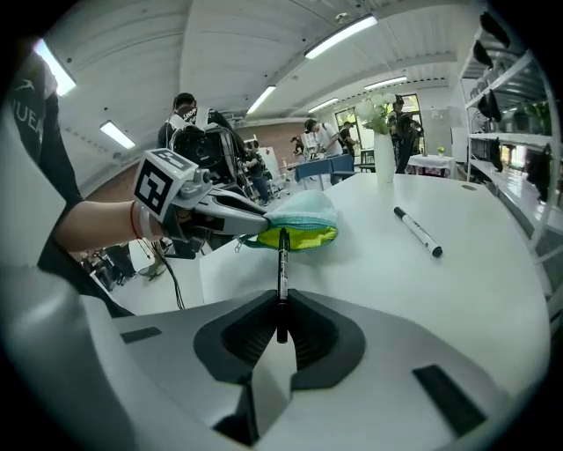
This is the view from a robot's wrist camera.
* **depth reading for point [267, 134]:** 12.9 ft.
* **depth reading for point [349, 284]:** 0.5 ft.
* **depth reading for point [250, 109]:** 8.8 ft.
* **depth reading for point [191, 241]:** 0.6 ft.
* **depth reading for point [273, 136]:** 13.2 ft.
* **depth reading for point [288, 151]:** 14.3 ft.
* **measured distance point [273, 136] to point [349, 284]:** 16.3 ft.
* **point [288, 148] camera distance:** 14.2 ft.
